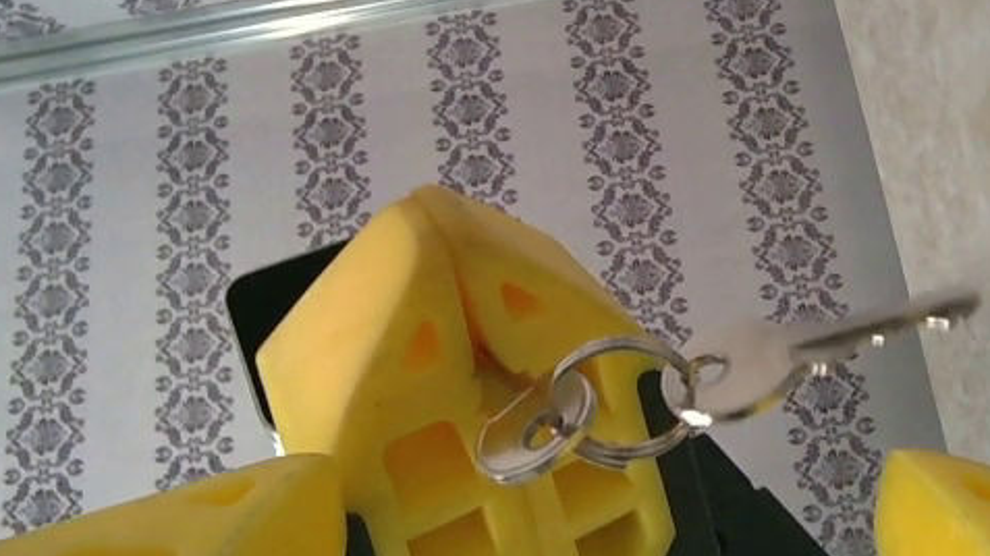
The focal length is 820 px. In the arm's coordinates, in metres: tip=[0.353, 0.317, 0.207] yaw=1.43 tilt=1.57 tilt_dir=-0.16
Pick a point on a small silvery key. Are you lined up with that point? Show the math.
Small silvery key: at (532, 424)
Going straight down, the gripper lands at: (609, 491)
Error right in the picture ≈ -0.003 m
Error up in the picture ≈ -0.010 m (as if seen from straight overhead; perspective puts the point's pixel above the landing spot)
Picture right, in the arm's axes = (cos(yaw), sin(yaw)) = (cos(1.43), sin(1.43)) = (0.140, 0.990)
Picture up, in the arm's axes = (-sin(yaw), cos(yaw)) = (-0.990, 0.140)
Move = error right × picture right + error up × picture up = -0.003 × (0.140, 0.990) + (-0.010) × (-0.990, 0.140) = (0.009, -0.004) m
New position = tip + move = (0.353, 0.317) + (0.009, -0.004) = (0.362, 0.313) m
Distance to move = √(0.009² + (-0.004)²) = 0.010 m
Lined up (within 0.02 m)? 0.010 < 0.02, so yes
